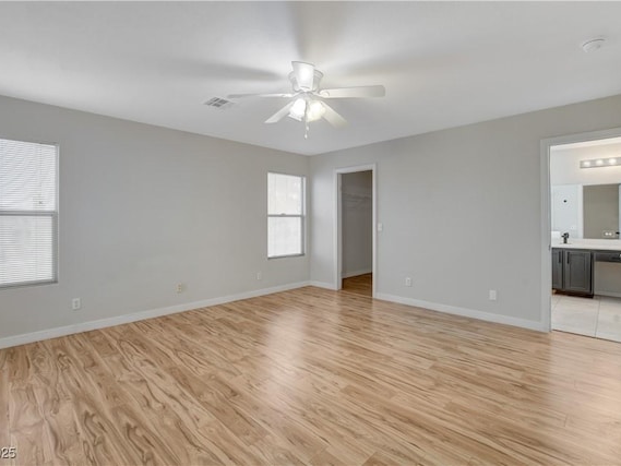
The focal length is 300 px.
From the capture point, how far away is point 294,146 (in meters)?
5.29

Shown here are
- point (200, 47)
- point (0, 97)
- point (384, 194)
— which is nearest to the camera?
point (200, 47)

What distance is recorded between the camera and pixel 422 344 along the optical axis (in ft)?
10.5

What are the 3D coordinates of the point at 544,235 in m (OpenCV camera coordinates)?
(2.70, 0.02, 3.56)

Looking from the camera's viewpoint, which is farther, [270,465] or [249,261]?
[249,261]

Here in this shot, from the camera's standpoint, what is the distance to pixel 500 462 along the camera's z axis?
64.9 inches

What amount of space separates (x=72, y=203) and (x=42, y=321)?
4.37 feet

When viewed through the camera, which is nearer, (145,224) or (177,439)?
(177,439)

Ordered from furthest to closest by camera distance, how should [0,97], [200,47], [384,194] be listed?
1. [384,194]
2. [0,97]
3. [200,47]

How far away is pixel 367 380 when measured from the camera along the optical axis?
8.13 feet

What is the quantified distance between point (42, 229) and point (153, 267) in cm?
126

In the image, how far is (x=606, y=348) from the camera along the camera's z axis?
3.10 metres

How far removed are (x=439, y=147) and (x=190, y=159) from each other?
3.60 meters

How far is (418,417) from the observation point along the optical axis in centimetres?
202

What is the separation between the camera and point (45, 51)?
2.23 meters

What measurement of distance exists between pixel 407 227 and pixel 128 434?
162 inches

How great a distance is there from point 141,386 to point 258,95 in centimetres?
244

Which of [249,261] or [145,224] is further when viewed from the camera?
[249,261]

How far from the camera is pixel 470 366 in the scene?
2.73 m

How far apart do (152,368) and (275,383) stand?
1.14 metres

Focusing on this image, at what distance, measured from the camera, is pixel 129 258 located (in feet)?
12.7

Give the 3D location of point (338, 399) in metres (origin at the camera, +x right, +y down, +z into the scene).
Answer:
(0.20, 1.21, 2.20)

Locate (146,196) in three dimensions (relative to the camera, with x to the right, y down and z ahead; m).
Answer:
(-2.19, -0.48, 3.99)
